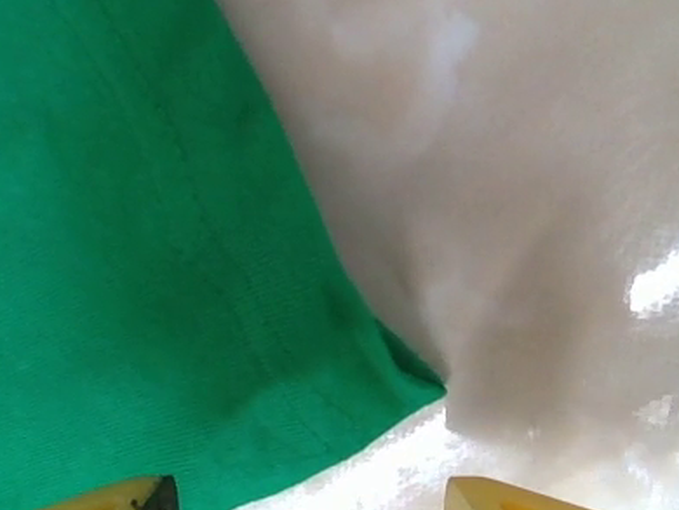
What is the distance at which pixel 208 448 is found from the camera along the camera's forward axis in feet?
0.369

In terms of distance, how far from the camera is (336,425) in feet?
0.354

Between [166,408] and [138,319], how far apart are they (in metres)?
0.016

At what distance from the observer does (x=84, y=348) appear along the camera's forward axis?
11.0 centimetres

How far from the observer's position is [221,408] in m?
0.110

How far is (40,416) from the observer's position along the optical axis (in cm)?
11.5

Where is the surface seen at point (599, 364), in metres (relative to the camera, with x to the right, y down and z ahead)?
(0.037, 0.016, 0.099)

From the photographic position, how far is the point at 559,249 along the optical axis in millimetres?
95

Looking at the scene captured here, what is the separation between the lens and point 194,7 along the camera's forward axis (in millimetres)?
90

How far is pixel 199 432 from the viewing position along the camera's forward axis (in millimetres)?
112

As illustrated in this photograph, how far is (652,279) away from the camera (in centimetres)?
9.4

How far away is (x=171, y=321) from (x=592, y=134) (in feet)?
0.217

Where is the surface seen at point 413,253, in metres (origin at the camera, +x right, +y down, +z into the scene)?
(0.010, 0.000, 0.098)

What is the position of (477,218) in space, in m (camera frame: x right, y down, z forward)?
(0.019, -0.005, 0.095)

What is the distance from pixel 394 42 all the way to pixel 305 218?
0.088 ft

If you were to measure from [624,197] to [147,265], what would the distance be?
0.224 feet

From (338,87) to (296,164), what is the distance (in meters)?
0.012
